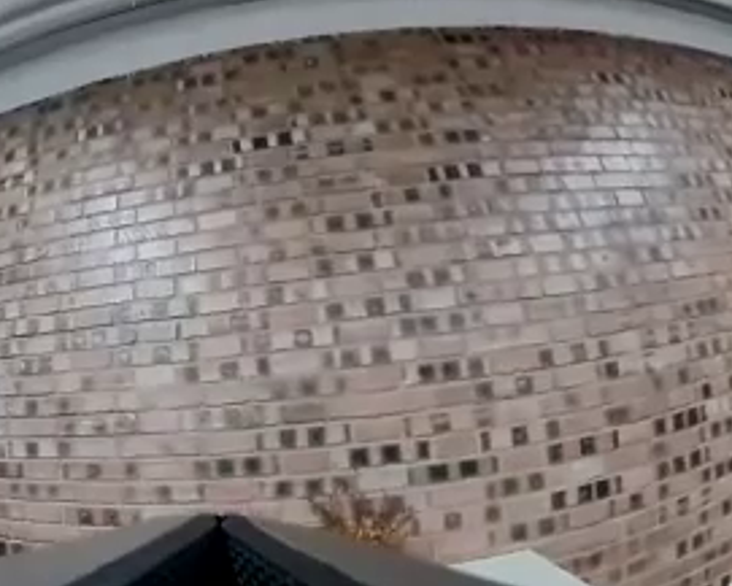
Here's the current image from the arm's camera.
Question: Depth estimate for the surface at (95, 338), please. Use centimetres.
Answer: roughly 92.5 centimeters

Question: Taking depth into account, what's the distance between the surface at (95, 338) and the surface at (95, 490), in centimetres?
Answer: roughly 41.5 centimeters

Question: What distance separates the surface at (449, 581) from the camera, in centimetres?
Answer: roughly 7.9 centimeters

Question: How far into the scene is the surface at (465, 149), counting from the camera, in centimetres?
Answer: roughly 124.4 centimeters

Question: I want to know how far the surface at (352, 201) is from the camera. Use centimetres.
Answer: roughly 114.2 centimeters

